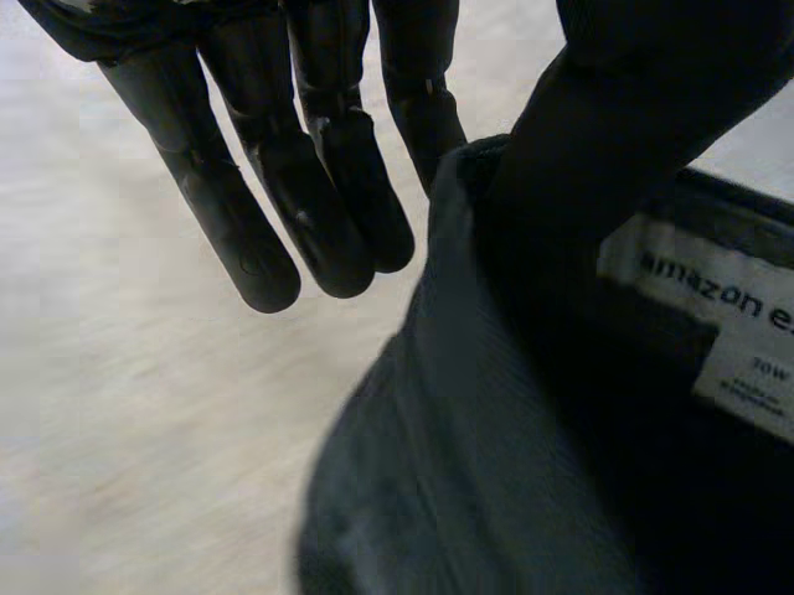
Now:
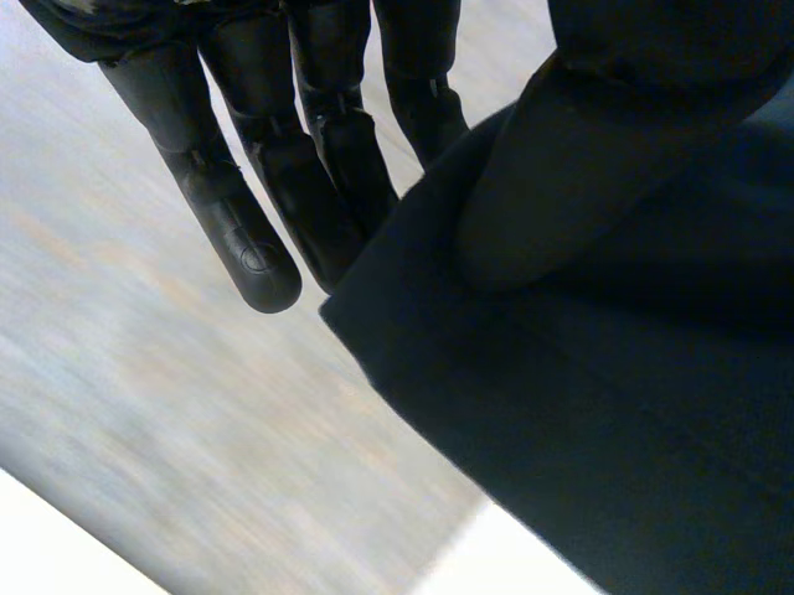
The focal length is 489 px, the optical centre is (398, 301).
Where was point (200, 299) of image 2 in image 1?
[73, 523]
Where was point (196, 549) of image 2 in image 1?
out of view
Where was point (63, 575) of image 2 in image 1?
out of view
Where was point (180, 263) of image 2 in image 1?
[63, 482]
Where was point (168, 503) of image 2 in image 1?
out of view
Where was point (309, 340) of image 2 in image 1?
[180, 578]
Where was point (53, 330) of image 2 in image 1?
out of view
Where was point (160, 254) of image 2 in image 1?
[44, 471]
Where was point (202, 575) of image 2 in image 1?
out of view
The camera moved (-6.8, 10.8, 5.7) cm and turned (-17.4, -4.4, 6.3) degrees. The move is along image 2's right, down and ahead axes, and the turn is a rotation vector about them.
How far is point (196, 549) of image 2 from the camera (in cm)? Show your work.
Match in image 1: out of view, so can't triangulate
Estimated depth ~ 55.7 cm
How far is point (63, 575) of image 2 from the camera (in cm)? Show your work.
Match in image 1: out of view, so can't triangulate
Estimated depth ~ 52.2 cm
